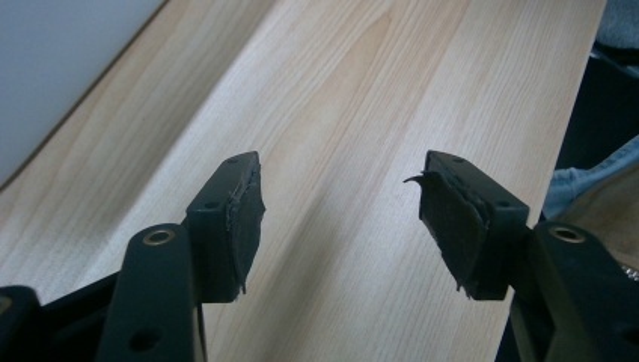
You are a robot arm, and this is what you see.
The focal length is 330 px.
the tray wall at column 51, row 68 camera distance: 13.7 centimeters
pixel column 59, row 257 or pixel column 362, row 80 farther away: Pixel column 362, row 80
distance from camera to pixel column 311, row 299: 14.2 centimeters
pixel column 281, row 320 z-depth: 13.8 centimeters
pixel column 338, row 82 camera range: 17.0 centimeters
